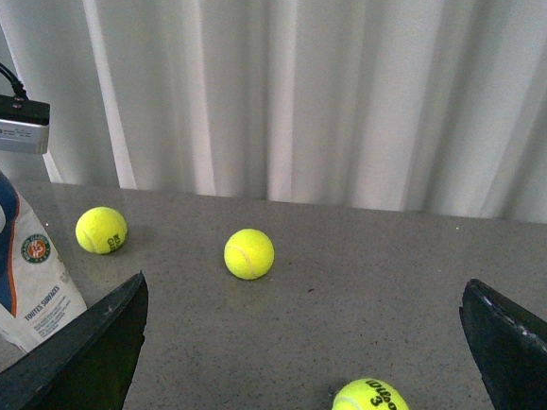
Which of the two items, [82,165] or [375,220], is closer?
[375,220]

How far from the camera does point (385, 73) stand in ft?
1.913

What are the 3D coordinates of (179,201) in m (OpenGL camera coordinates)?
(-0.177, 0.006, -0.711)

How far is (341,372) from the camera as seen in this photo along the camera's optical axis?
40.4cm

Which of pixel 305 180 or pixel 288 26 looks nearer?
pixel 288 26

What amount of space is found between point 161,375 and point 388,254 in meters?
0.370

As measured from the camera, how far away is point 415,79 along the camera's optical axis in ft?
1.872

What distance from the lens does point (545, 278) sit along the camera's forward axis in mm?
552

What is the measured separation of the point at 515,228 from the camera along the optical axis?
667 mm

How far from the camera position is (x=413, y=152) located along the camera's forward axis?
0.641 meters

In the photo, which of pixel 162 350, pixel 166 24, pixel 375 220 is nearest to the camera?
pixel 162 350

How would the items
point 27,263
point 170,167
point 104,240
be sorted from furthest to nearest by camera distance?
point 170,167
point 104,240
point 27,263

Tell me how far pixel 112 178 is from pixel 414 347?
0.630m

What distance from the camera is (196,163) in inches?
28.05

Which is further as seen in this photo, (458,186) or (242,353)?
(458,186)

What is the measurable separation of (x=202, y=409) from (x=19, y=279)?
0.675ft

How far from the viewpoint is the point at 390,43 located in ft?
1.833

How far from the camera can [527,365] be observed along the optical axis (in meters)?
0.078

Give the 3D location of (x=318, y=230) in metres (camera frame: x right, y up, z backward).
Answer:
(0.077, -0.043, -0.643)

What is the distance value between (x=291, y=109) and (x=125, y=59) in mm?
286

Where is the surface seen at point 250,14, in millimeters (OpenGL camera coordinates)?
(-35, 295, -577)

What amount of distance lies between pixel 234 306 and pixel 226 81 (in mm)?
361

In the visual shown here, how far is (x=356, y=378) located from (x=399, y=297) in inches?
5.79
